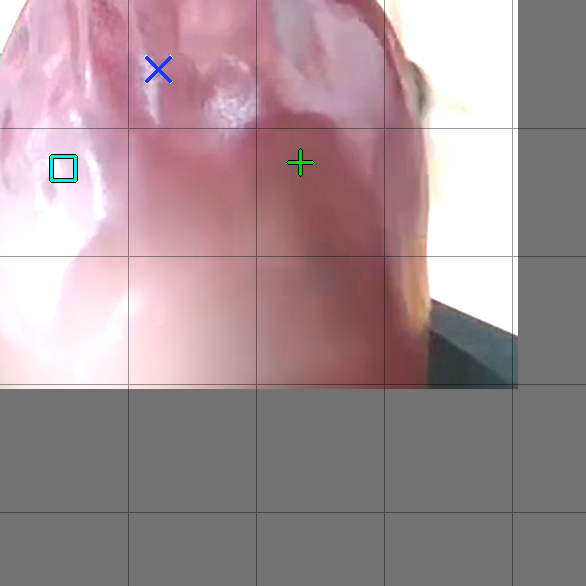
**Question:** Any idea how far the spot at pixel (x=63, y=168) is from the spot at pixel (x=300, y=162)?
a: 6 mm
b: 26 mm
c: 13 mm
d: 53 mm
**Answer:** b: 26 mm

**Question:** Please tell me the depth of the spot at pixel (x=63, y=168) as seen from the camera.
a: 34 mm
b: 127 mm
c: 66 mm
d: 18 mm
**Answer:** c: 66 mm

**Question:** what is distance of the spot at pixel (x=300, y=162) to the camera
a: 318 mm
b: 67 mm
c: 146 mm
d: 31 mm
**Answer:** b: 67 mm

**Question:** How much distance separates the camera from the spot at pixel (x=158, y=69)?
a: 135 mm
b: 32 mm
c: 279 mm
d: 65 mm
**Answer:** d: 65 mm

